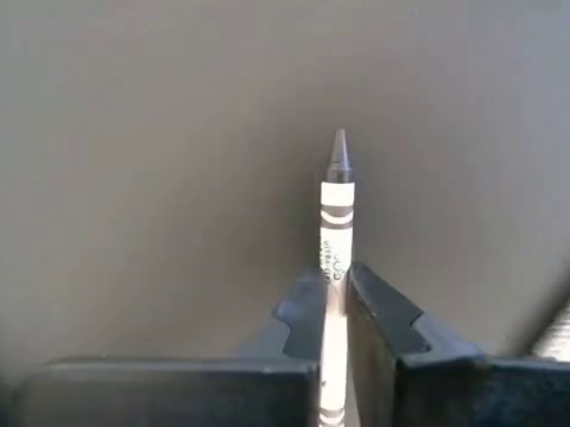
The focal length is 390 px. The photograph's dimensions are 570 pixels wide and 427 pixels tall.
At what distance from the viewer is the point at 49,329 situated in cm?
13.1

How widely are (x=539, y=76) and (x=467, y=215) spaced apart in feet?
0.14

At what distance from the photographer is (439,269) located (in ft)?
0.40

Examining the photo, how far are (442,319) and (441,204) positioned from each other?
38 mm

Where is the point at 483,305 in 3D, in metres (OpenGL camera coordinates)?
(0.063, -0.029, -0.122)

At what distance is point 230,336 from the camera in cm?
12.8

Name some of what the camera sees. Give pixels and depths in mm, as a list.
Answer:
- grey crayon [333,242]: 102 mm

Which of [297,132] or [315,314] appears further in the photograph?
[297,132]

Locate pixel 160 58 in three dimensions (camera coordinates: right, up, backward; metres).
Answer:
(-0.036, 0.046, -0.112)

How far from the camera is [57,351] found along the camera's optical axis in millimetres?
132

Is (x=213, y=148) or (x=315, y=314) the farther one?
(x=213, y=148)

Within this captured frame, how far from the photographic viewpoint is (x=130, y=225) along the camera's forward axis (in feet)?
0.40

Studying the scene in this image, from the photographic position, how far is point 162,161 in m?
0.12

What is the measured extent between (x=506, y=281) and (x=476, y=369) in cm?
10.0

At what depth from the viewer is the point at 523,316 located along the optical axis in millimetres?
122

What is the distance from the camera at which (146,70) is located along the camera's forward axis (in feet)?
0.37

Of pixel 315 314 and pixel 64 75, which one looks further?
pixel 64 75

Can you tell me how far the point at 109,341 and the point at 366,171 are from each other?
0.338 ft
